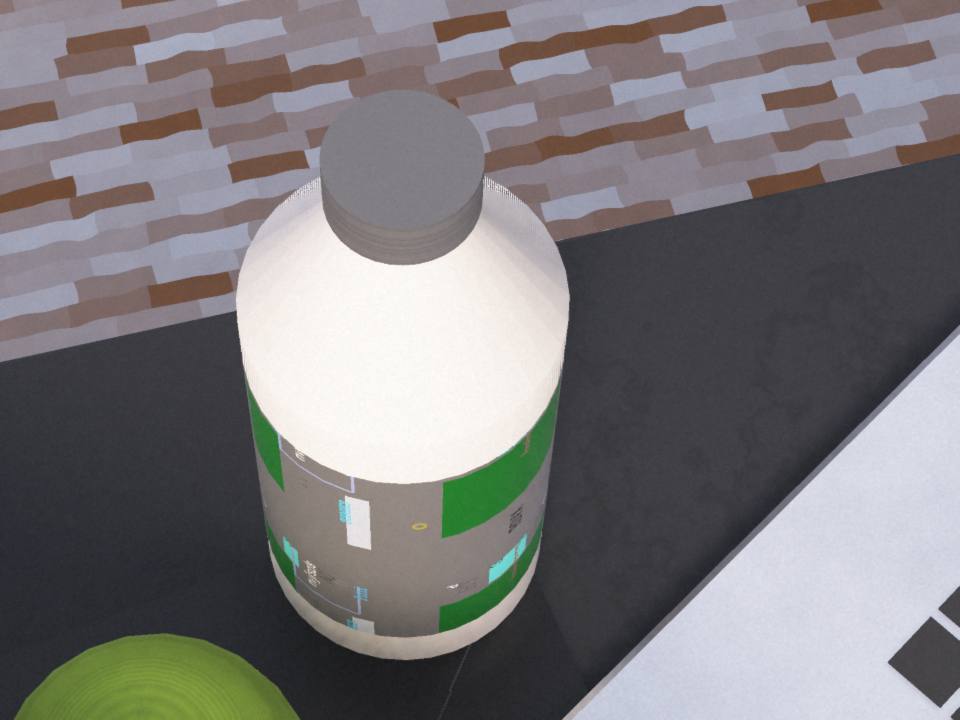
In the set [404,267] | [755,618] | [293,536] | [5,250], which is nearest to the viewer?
[404,267]

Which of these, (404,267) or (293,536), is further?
(293,536)

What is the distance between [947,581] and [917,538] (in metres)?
0.013

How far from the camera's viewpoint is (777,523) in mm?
552

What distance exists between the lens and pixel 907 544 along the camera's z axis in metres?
0.550

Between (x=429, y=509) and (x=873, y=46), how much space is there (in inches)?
39.84

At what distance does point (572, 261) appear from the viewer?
60.0cm

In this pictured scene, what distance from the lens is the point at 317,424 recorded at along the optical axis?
44.3cm

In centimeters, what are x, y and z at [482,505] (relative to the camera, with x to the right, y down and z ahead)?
(0.1, 3.1, 47.7)

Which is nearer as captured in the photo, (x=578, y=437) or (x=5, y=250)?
(x=578, y=437)

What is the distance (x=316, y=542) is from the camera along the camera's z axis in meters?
0.497

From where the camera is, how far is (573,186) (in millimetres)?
1367

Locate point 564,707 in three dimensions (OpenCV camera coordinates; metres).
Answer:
(0.020, 0.083, 0.541)

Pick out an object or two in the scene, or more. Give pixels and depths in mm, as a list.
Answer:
- bottle (403, 382): 435 mm

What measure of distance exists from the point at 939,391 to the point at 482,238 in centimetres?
18.3

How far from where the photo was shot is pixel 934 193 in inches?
24.13

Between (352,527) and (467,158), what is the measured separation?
10.1cm

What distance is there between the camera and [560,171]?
1.372m
